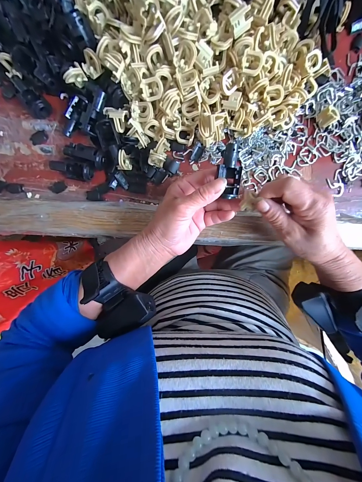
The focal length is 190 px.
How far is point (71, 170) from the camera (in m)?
0.252
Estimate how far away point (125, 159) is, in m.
0.251
